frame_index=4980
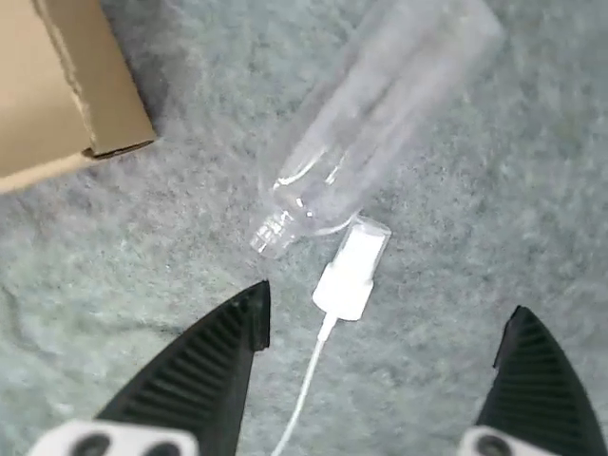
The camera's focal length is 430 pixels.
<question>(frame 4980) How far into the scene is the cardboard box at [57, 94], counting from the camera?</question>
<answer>The distance between the camera and the cardboard box at [57, 94] comes out to 185 mm.</answer>
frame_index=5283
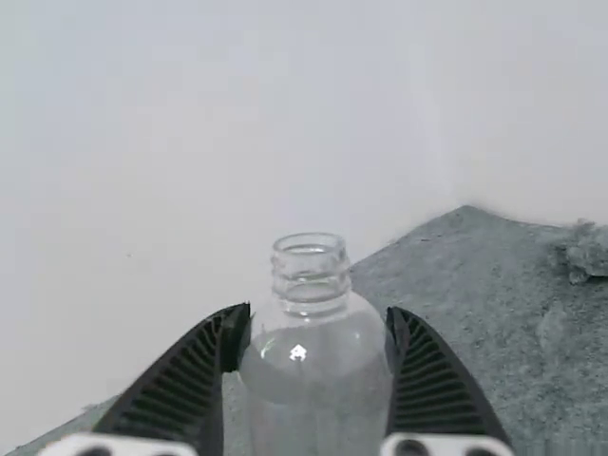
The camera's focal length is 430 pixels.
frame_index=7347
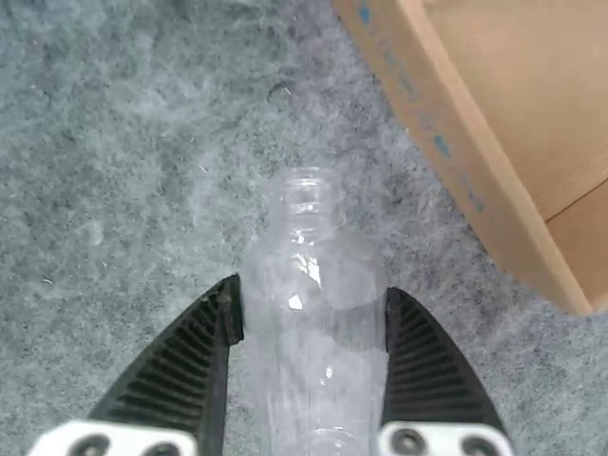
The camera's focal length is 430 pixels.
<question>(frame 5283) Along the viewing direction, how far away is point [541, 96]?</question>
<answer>The distance from the camera to point [541, 96] is 477 mm.</answer>
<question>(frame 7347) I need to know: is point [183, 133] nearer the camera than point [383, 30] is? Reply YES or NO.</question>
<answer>NO.</answer>
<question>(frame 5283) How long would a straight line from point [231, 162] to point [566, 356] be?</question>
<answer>A string stretched from point [231, 162] to point [566, 356] would measure 369 mm.</answer>
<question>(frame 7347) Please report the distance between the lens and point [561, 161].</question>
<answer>Point [561, 161] lies at roughly 170 mm from the camera.</answer>
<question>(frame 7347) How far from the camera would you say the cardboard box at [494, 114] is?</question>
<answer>From where the picture was taken, the cardboard box at [494, 114] is about 164 mm away.</answer>
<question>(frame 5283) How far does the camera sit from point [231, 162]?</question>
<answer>The camera sees point [231, 162] at a depth of 488 mm.</answer>
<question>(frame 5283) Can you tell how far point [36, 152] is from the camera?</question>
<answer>Point [36, 152] appears at a camera distance of 401 mm.</answer>
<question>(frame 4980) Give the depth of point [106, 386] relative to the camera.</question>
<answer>The range from the camera to point [106, 386] is 223 mm.</answer>
